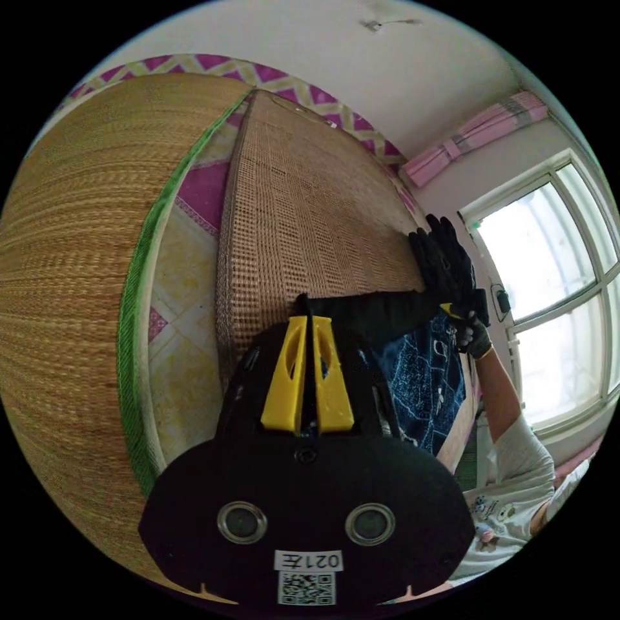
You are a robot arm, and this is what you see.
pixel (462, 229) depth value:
138.8 cm
